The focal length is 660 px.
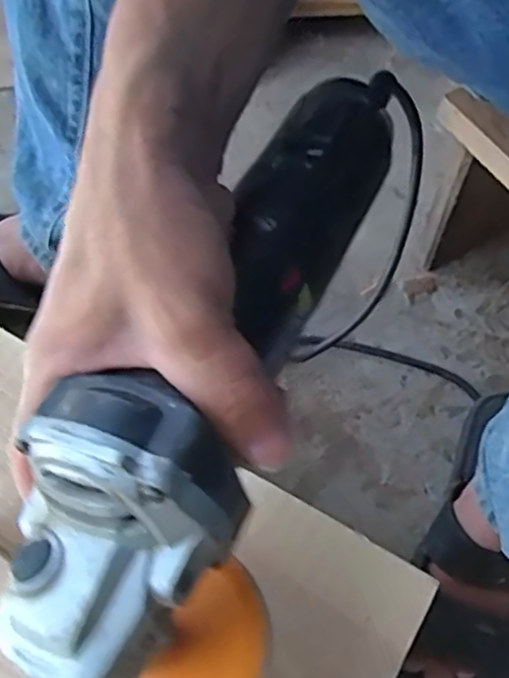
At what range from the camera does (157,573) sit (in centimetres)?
20.1

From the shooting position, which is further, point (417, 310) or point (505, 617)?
point (417, 310)

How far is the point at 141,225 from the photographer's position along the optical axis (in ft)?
0.678

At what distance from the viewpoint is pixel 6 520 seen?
35.8 cm

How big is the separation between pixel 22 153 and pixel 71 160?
0.057 meters

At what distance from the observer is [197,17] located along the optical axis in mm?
235

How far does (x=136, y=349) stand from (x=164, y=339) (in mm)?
16

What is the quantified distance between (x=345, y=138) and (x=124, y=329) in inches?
5.31

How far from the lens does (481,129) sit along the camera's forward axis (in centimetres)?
48.9

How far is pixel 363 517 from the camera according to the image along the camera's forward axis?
505 mm

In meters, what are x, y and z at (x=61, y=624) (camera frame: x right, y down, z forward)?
(-0.059, 0.088, 0.194)

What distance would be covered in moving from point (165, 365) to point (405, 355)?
0.409m

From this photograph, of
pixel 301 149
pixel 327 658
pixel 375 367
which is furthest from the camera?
pixel 375 367

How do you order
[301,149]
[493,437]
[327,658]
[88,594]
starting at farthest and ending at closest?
1. [493,437]
2. [327,658]
3. [301,149]
4. [88,594]

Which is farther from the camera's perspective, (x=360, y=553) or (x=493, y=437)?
(x=493, y=437)

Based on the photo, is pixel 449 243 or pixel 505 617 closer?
pixel 505 617

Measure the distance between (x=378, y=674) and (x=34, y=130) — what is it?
432 millimetres

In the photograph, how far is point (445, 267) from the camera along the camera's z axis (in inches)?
25.14

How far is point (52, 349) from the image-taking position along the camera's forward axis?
0.742ft

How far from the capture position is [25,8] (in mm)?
436

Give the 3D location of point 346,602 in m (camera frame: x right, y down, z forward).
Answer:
(0.047, 0.136, 0.329)

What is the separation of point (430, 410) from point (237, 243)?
0.355m

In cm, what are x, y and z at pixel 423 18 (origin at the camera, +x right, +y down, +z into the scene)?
(9.9, -18.7, 40.1)
